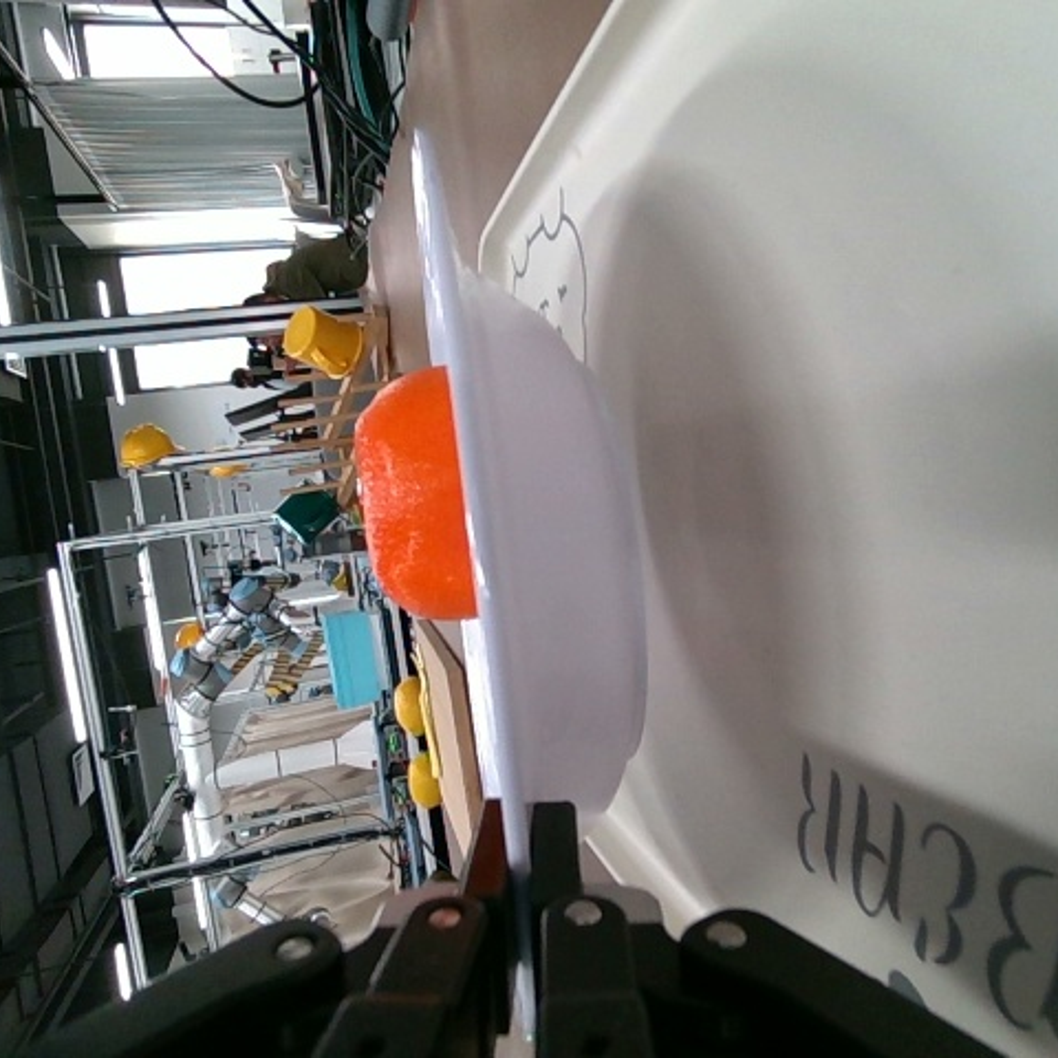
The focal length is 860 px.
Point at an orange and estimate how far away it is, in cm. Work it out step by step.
Location: (404, 435)
Edges: (396, 381), (427, 619)
Apparent span = √((427 - 396)² + (619 - 381)²) = 240 px
True span ≈ 6.1 cm
Depth = focal length × true span / apparent span = 860 × 6.1 / 240 = 21.9 cm
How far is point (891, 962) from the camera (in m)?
0.174
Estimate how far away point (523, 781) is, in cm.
14.6
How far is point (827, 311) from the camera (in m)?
0.162
